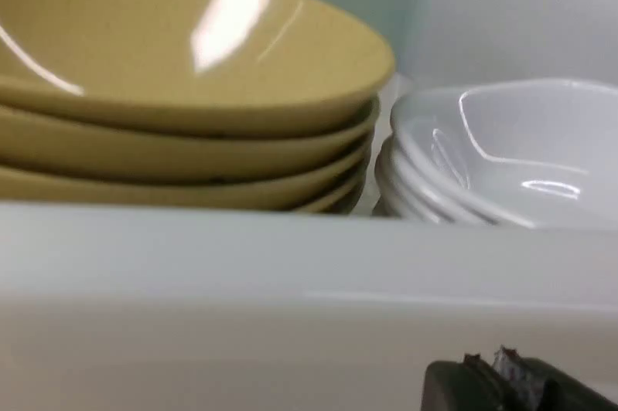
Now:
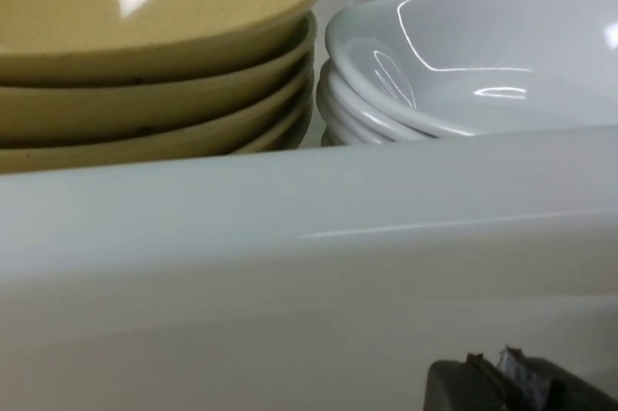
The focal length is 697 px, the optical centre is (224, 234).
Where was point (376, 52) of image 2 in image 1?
[436, 133]
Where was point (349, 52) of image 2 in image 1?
[412, 131]
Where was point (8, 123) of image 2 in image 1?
[95, 159]
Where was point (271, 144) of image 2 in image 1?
[328, 207]
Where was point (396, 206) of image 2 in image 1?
[459, 281]
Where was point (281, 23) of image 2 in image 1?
[350, 101]
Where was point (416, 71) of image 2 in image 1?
[472, 158]
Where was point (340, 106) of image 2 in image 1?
[399, 179]
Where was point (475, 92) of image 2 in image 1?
[524, 183]
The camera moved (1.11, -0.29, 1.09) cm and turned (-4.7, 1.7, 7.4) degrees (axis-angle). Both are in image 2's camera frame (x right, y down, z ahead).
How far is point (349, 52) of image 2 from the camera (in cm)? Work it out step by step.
Same point in image 1: (412, 131)
Lens distortion: small
Without the rotation = (412, 131) rotated by (4.7, -1.7, -7.4) degrees = (374, 50)
Disparity in x = 374 - 349 = 25 px
Pixels from centre = 374 - 224 = 150 px
Depth = (focal length × move right - pixels from centre × move ahead) / disparity = (697 × 1.11 - 150 × 1.09) / 25 = (773.67 - 163.5) / 25 = 610.17 / 25 = 24.4 cm
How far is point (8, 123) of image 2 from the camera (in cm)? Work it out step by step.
Same point in image 1: (95, 159)
Lens distortion: small
Without the rotation = (95, 159) rotated by (4.7, -1.7, -7.4) degrees = (59, 119)
Disparity in x = 59 - 8 = 51 px
Pixels from centre = 59 - 224 = -165 px
Depth = (focal length × move right - pixels from centre × move ahead) / disparity = (697 × 1.11 - (-165) × 1.09) / 51 = (773.67 - (-179.85)) / 51 = 953.52 / 51 = 18.7 cm
